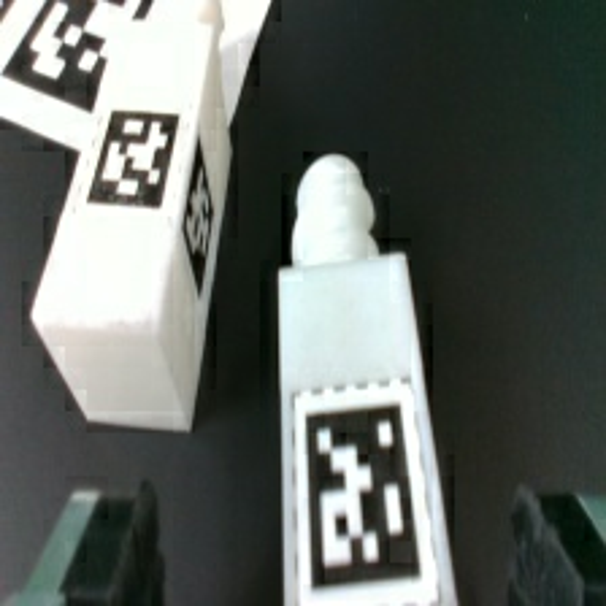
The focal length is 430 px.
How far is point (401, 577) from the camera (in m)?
0.075
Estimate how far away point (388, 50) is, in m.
0.173
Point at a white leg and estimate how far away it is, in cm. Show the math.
Location: (350, 407)
Edges: (283, 383), (421, 380)
Size in the image = sqrt((421 - 283)^2 + (383 - 380)^2) = 138 px
Real size ≈ 2.8 cm
Depth = focal length * real size / size in the image = 430 * 2.8 / 138 = 8.7 cm
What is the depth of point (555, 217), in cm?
14.3
